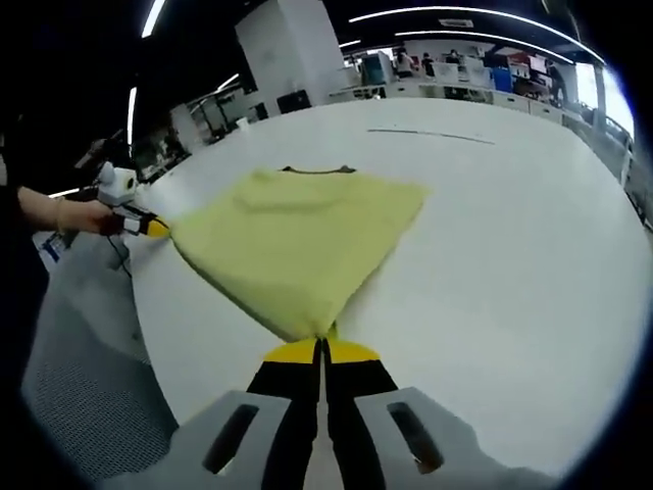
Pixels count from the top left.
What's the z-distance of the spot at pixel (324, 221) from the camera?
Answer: Looks like 8.9 inches.
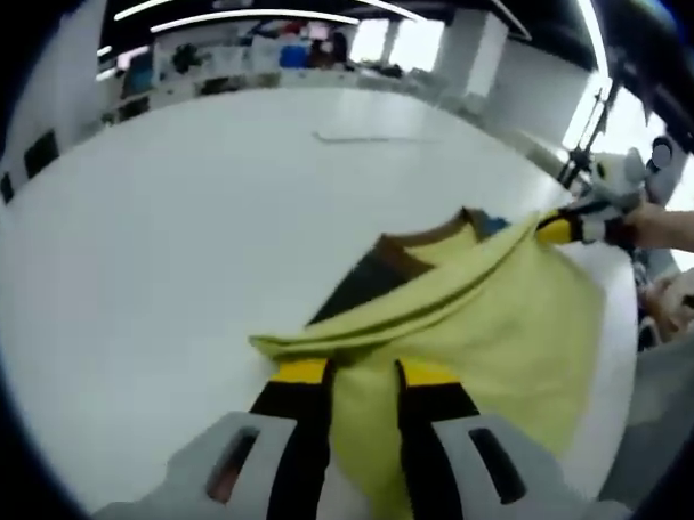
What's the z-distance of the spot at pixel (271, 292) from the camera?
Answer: Looks like 6.2 inches.
